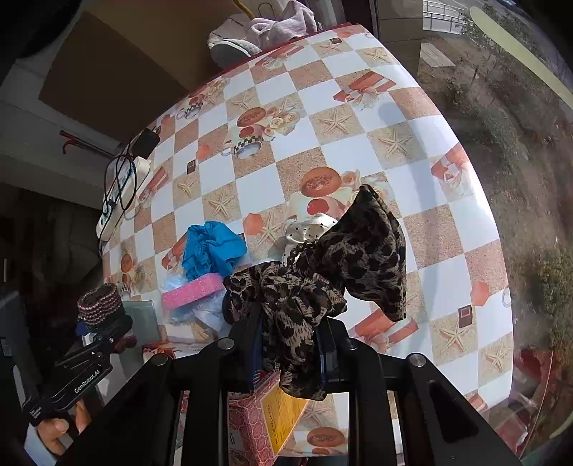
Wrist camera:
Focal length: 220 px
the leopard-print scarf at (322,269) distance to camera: 0.111 m
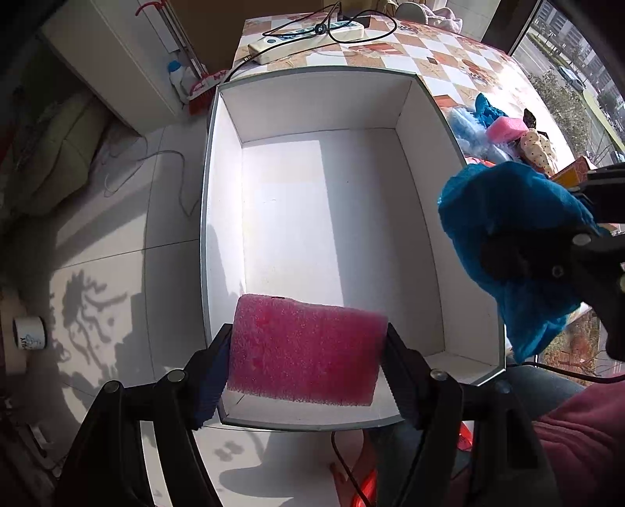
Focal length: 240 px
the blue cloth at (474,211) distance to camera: 0.074 m
